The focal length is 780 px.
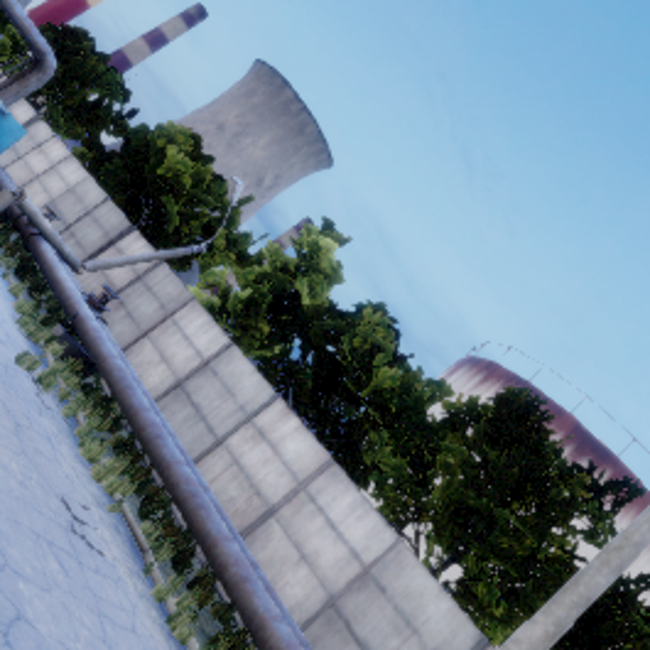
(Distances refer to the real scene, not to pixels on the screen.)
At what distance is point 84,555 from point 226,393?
1037 centimetres

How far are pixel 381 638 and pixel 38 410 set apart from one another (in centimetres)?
778

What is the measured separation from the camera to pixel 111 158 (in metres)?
39.4

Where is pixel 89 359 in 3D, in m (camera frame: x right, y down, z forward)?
(-6.14, 0.85, 22.04)

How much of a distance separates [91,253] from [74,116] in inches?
888

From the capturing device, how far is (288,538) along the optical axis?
18.0 meters

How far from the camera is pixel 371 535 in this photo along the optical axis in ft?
56.1

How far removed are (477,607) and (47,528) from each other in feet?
32.6

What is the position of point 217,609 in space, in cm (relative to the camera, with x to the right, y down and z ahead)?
(-197, 549, 1594)

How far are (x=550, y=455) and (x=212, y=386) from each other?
935cm

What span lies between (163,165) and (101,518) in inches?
928

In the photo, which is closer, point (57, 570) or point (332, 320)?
point (57, 570)

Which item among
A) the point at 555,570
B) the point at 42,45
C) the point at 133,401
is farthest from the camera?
the point at 42,45

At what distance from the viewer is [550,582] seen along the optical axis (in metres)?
16.4

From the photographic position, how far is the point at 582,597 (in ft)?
31.2

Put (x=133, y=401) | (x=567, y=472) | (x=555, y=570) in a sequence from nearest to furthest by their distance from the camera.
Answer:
(x=555, y=570)
(x=133, y=401)
(x=567, y=472)

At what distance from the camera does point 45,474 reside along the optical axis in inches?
502

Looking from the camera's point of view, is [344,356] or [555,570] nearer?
[555,570]

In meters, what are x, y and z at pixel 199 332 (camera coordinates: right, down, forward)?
(-3.55, 0.15, 24.04)

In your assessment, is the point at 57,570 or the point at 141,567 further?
the point at 141,567

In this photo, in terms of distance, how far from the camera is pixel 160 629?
1231 centimetres

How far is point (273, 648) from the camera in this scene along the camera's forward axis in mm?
12994

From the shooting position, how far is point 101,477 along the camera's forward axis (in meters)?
15.3
